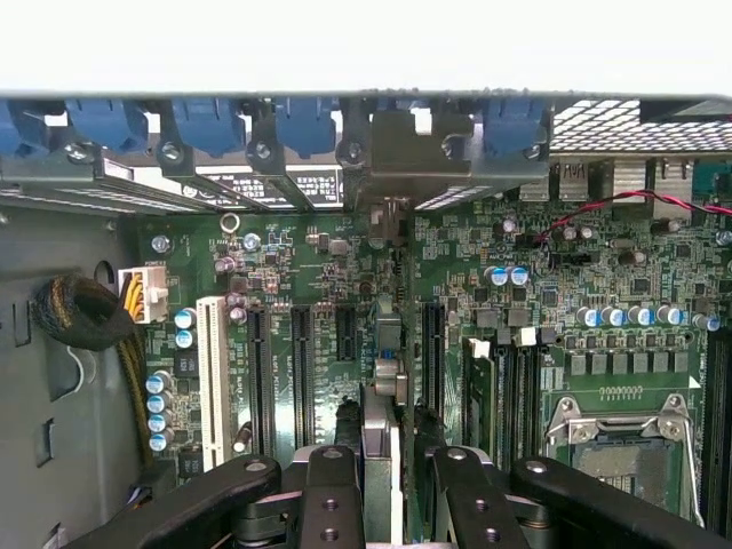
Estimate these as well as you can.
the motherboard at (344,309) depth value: 206 mm
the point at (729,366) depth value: 222 mm
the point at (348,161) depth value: 102 mm
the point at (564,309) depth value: 218 mm
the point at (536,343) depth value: 205 mm
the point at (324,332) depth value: 214 mm
